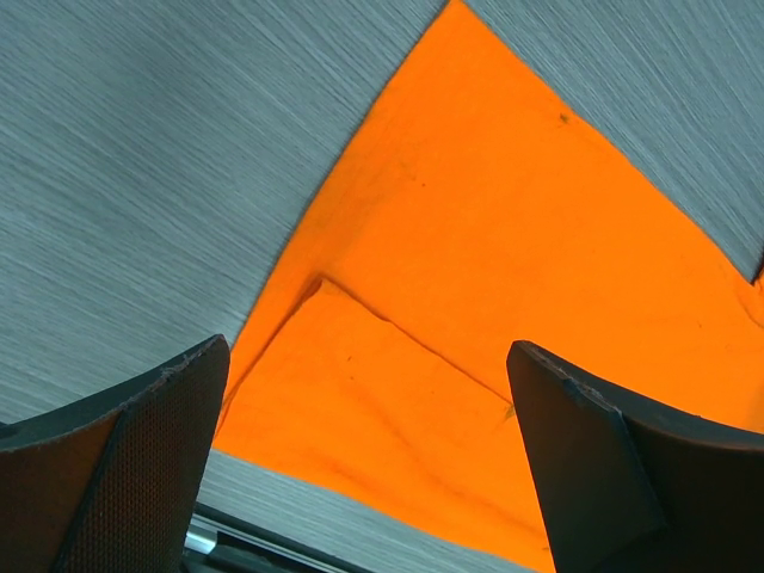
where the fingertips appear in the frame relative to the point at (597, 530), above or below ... above
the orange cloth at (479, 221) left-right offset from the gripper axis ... 69 mm to the right
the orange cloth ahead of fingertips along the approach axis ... 154 mm
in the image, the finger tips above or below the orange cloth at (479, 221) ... below
